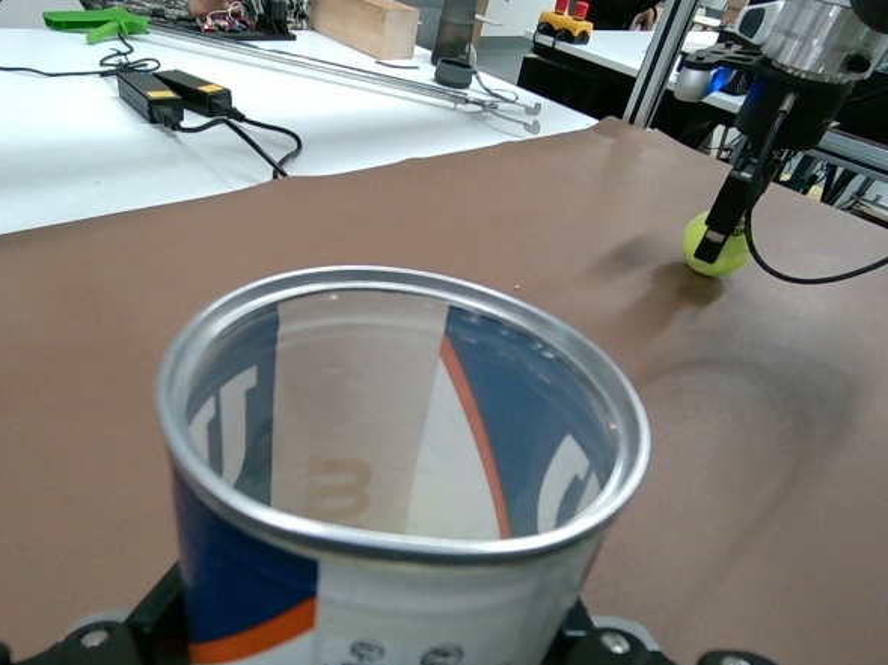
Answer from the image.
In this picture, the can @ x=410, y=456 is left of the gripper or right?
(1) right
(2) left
(1) right
